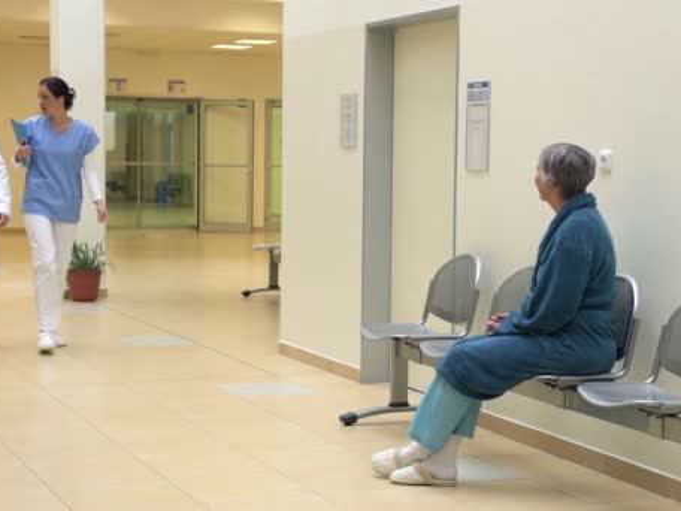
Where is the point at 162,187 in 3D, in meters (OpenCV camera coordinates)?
(-3.26, -1.24, 24.86)

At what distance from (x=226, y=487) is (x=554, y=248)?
1.60 m

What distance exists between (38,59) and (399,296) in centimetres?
1671

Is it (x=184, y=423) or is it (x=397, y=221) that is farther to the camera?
(x=397, y=221)

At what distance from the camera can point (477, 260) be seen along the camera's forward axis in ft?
21.8

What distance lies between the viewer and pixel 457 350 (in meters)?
5.38

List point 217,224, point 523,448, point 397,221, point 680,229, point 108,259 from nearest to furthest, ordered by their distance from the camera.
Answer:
point 680,229, point 523,448, point 397,221, point 108,259, point 217,224

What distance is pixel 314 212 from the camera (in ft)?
28.9

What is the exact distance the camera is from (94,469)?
5685 mm

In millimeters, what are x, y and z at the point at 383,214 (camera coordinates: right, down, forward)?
(255, -246, 8155)

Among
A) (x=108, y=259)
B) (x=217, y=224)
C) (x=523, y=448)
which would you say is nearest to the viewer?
(x=523, y=448)

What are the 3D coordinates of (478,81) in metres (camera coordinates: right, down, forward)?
(0.70, -0.88, 6.86)

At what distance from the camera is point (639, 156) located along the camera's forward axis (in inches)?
220

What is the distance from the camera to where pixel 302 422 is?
6837mm

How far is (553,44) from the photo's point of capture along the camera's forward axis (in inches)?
244

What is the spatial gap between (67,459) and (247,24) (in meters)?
14.0

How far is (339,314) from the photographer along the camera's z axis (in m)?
8.48

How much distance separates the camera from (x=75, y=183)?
9.04m

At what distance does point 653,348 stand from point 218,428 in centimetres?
222

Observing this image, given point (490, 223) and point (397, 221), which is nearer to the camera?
point (490, 223)

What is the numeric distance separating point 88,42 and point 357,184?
5.29 metres

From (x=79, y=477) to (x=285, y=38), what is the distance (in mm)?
4476

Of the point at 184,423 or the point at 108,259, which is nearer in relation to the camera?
the point at 184,423
